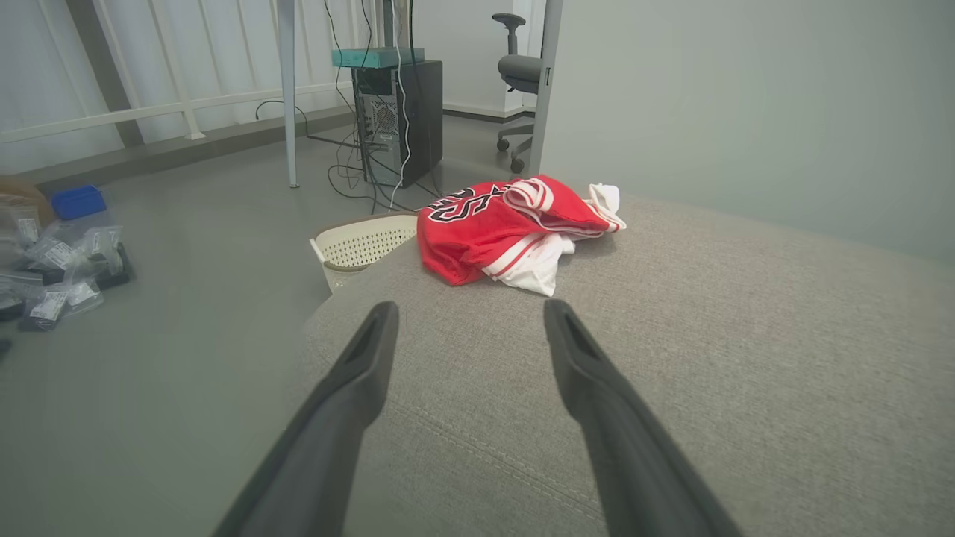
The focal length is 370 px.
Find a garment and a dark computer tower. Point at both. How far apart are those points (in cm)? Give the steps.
Garment: at (498, 230), depth ≈ 34.3 cm
Dark computer tower: at (379, 98), depth ≈ 127.6 cm
Difference in the image plane ≈ 70.3 cm
Depth difference = 127.6 - 34.3 = 93.3 cm
Total distance = sqrt(difference in the image plane^2 + depth difference^2) = sqrt(70.3^2 + 93.3^2) = 116.8 cm
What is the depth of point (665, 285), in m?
0.324
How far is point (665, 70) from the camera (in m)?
0.687
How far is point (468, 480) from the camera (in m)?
0.221
